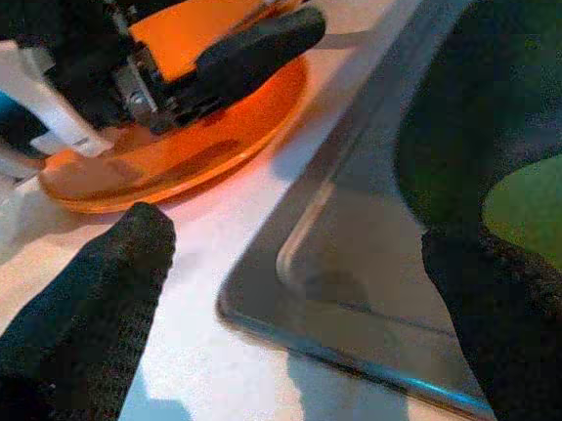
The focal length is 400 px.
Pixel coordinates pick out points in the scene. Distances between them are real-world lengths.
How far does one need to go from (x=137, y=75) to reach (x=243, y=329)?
11.9 cm

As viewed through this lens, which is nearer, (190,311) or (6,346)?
(6,346)

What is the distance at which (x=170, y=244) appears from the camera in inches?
3.80

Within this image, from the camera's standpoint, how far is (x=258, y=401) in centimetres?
13.0

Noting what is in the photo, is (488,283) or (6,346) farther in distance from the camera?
(488,283)

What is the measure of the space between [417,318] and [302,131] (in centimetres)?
14.8

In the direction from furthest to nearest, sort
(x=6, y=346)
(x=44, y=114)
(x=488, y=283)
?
(x=44, y=114)
(x=488, y=283)
(x=6, y=346)

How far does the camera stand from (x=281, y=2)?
272mm

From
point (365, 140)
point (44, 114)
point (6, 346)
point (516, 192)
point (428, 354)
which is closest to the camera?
point (6, 346)

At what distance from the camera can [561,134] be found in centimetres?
37.5

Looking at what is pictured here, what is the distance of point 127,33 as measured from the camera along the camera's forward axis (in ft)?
0.54

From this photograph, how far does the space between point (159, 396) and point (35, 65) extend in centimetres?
13.0

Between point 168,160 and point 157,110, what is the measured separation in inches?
3.07

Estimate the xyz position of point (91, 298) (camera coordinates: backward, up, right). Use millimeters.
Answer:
(-62, -14, -30)

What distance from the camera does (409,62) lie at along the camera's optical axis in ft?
0.86

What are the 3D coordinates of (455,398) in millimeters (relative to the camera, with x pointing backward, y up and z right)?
(-108, -51, 48)

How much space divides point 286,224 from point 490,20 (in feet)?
0.89

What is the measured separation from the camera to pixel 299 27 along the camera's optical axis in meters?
0.20

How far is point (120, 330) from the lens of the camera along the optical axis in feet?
0.23

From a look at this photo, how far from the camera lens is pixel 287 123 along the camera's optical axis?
257mm

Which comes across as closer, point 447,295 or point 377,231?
point 447,295

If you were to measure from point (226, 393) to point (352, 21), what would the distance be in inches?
13.26

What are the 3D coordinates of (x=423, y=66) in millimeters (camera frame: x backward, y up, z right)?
(-252, 93, 93)
